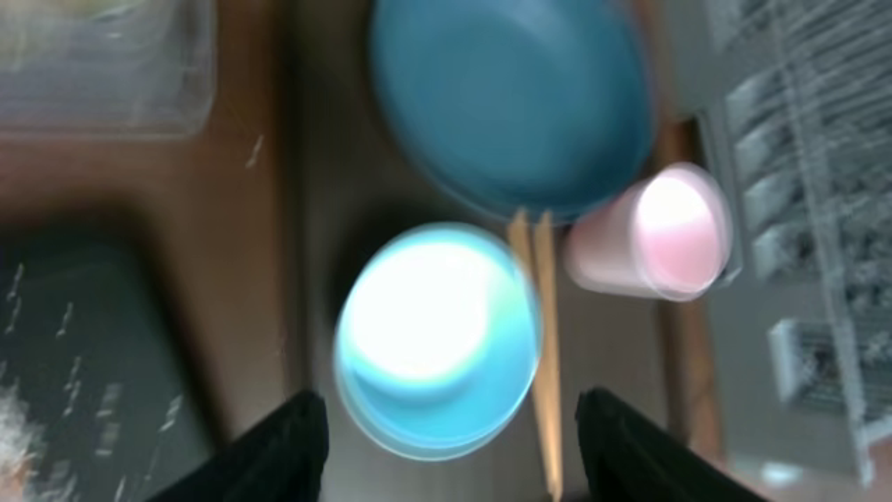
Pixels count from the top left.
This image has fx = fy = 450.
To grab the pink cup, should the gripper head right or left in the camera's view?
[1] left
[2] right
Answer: [2] right
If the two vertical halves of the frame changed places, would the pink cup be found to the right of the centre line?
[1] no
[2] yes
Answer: [1] no
